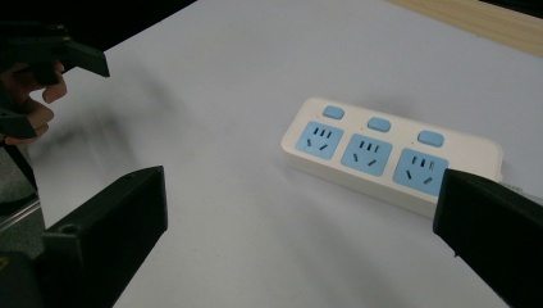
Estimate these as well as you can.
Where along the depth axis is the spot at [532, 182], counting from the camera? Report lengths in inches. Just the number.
8.6
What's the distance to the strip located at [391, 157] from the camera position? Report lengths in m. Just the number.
0.224
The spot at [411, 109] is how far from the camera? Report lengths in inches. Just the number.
11.0
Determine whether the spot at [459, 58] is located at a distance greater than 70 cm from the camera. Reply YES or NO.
NO
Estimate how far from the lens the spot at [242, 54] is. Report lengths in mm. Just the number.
384
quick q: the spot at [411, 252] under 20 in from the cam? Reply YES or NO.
YES
